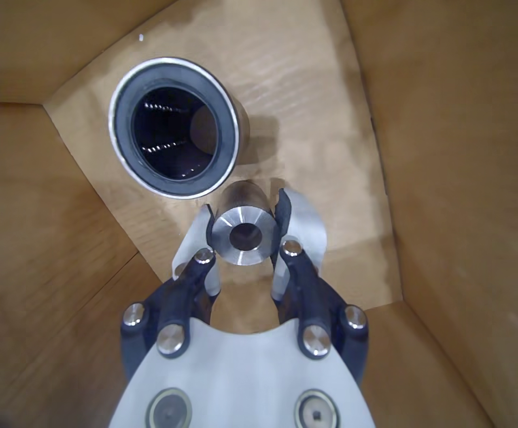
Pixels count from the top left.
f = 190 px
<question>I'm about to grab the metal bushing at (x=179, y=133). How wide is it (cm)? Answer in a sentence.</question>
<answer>The real-world width of the metal bushing at (x=179, y=133) is close to 4.9 centimetres.</answer>
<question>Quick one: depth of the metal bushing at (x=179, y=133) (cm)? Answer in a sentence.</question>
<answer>The metal bushing at (x=179, y=133) lies at roughly 11.3 centimetres from the camera.</answer>
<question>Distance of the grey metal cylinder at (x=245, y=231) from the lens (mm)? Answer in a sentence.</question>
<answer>The grey metal cylinder at (x=245, y=231) lies at roughly 103 millimetres from the camera.</answer>
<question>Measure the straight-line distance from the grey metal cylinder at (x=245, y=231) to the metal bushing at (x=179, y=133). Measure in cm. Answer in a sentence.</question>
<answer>The grey metal cylinder at (x=245, y=231) and the metal bushing at (x=179, y=133) sit about 7.0 centimetres from each other.</answer>
